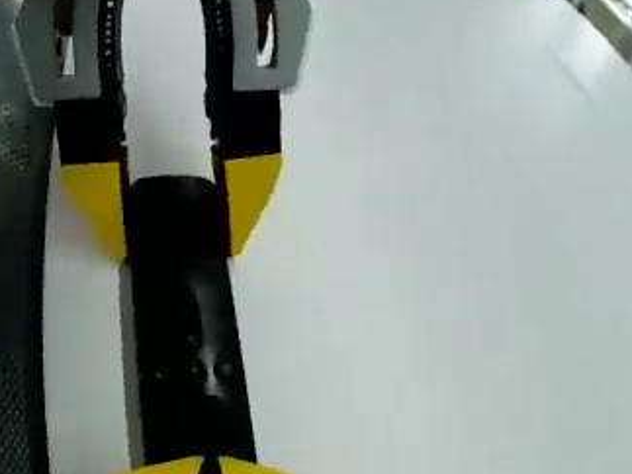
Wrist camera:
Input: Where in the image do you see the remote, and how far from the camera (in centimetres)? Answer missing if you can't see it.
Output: (188, 343), 14 cm
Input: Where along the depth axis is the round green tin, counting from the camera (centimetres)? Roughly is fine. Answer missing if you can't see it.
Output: missing
